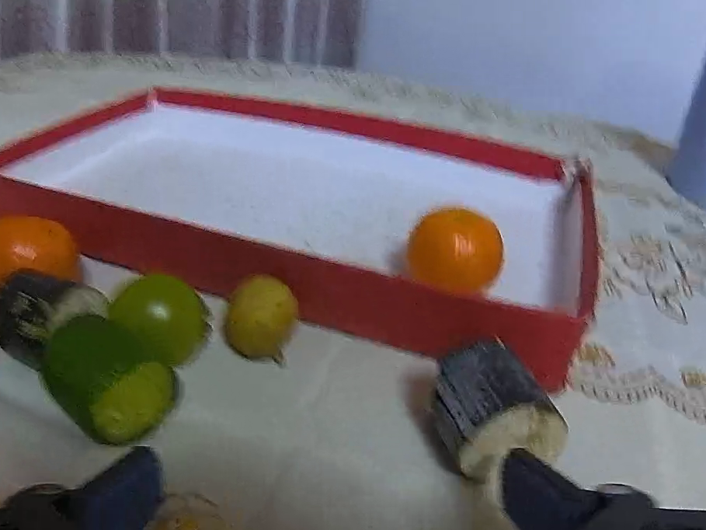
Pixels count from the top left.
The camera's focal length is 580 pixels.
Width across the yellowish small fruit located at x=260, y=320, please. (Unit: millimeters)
Just about 25 millimeters.
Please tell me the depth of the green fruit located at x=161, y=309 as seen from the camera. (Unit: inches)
That's 7.6 inches.
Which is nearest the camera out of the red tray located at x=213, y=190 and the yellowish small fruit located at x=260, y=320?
The yellowish small fruit is closer to the camera.
